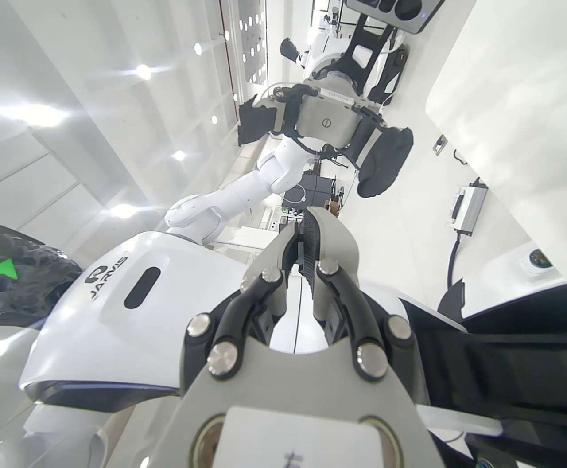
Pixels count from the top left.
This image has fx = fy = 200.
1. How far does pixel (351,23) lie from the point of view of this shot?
262 centimeters
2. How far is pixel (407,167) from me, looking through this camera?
194 centimeters
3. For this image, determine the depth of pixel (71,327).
27 centimeters
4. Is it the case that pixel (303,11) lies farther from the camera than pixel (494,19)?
yep
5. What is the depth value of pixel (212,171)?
638 centimeters
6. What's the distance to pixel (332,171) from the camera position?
551 centimeters
